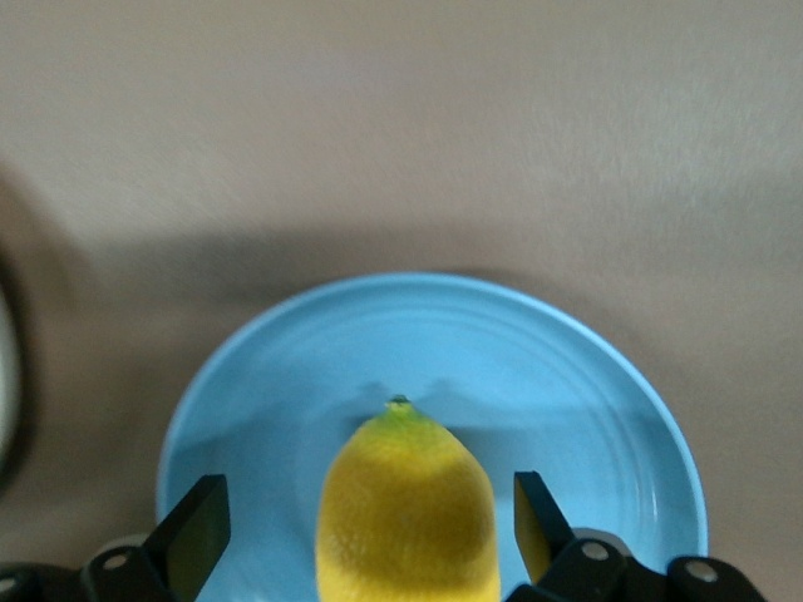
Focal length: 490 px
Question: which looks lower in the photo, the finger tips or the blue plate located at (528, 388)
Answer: The finger tips.

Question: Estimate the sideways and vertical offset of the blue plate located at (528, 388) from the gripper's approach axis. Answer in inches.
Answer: Right 2.3 in, up 1.0 in.

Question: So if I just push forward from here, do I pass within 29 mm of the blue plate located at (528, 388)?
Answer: No.

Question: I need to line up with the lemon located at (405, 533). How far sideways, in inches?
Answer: Right 0.4 in.

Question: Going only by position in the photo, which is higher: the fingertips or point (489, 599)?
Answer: The fingertips.

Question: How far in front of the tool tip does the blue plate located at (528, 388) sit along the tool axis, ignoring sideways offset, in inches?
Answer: 0.8 in.

